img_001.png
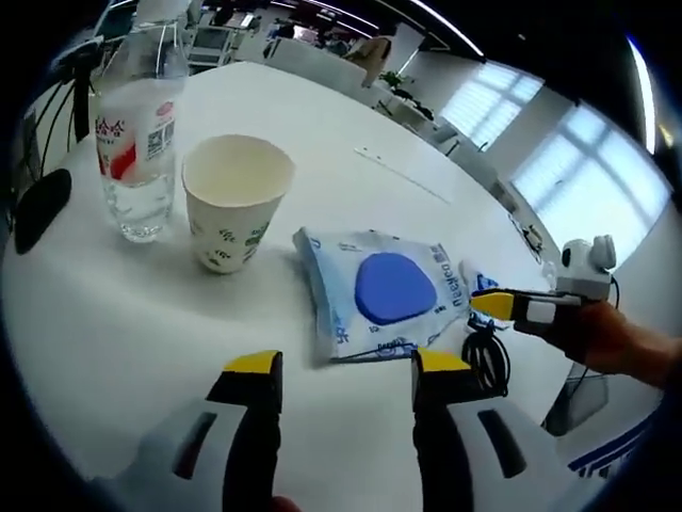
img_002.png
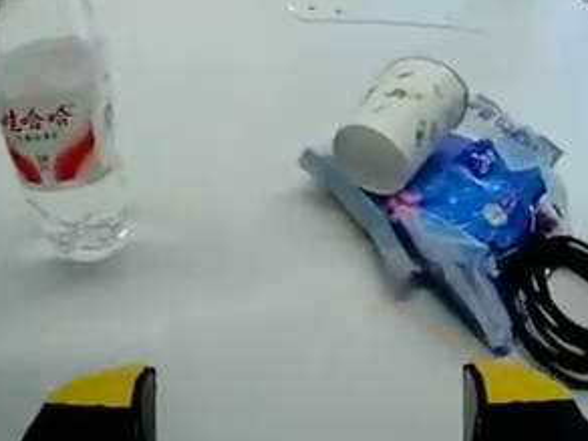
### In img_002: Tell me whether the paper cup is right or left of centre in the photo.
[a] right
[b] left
[a]

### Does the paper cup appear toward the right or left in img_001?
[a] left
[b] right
[a]

